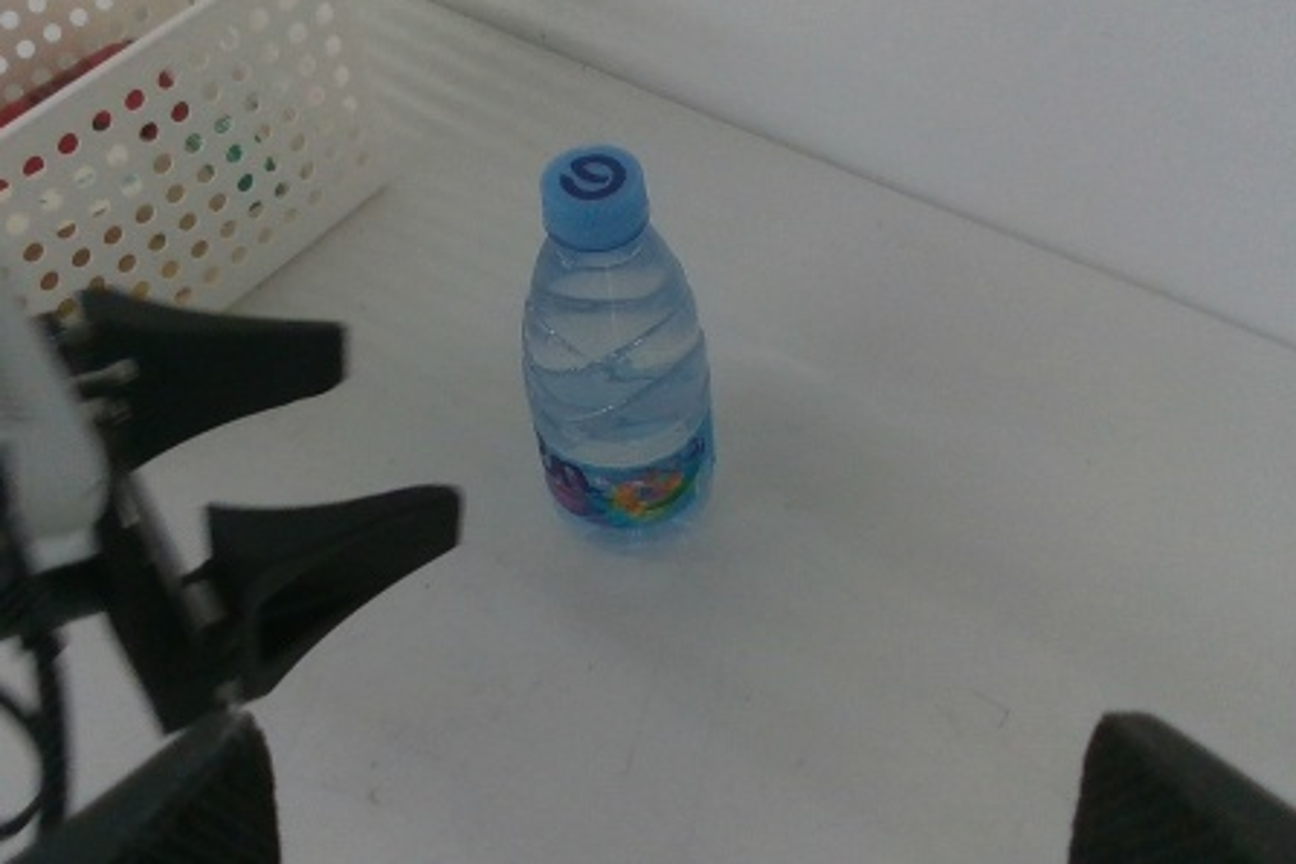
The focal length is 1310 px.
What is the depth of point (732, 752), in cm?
45.4
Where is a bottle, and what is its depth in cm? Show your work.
Position in the image: (619, 363)
Endpoints: (522, 350), (700, 324)
Span in the image = sqrt((700 - 522)**2 + (350 - 324)**2) = 180 px
True span ~ 5.9 cm
Depth = focal length * true span / span in the image = 1310 * 5.9 / 180 = 42.9 cm
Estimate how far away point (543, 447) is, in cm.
46.4
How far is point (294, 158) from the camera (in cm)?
57.9
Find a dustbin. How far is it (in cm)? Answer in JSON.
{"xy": [114, 146], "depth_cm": 49.6}
